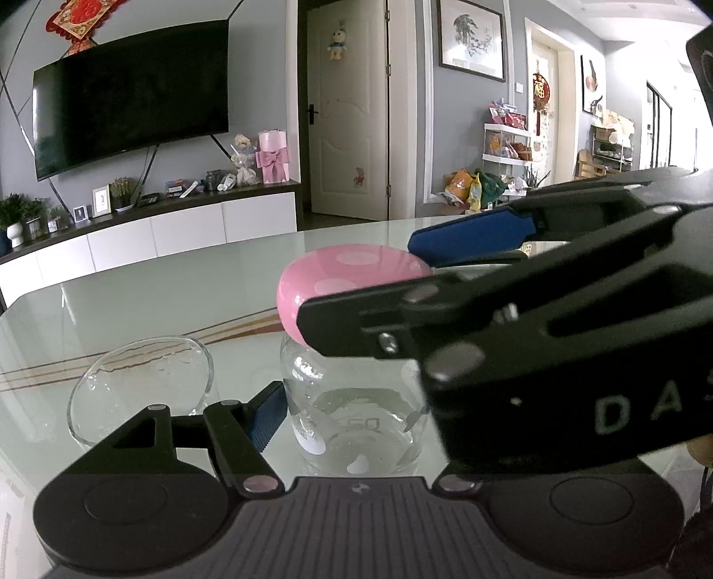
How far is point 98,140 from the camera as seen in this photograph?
3.817 feet

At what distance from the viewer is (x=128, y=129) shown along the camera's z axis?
1220 millimetres

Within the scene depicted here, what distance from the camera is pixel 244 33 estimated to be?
129.5 cm

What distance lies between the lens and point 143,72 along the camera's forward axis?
1112mm

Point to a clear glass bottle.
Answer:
[356, 427]

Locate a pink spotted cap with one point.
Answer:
[352,285]

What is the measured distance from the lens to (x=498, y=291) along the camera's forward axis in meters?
0.064

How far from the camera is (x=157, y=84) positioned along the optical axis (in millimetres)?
1182

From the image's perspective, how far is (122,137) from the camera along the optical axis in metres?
1.224

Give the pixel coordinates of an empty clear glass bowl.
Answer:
[142,387]

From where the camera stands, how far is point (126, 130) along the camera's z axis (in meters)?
1.218

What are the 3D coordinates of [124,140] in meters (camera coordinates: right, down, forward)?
(-1.203, -0.862, 1.237)
